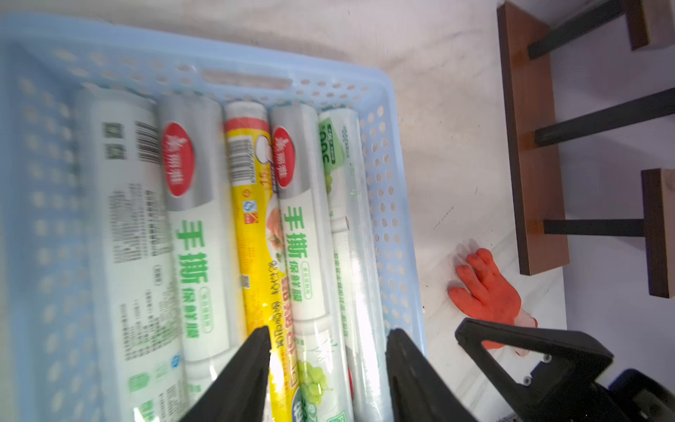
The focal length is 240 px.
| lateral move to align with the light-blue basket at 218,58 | 0.08 m to the left |
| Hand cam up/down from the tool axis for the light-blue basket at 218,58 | up |
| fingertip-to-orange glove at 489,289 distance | 0.37 m |
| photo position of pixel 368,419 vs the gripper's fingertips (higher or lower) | lower |
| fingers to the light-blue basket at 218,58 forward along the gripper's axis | 0.12 m |
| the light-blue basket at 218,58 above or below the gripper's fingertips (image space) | above |
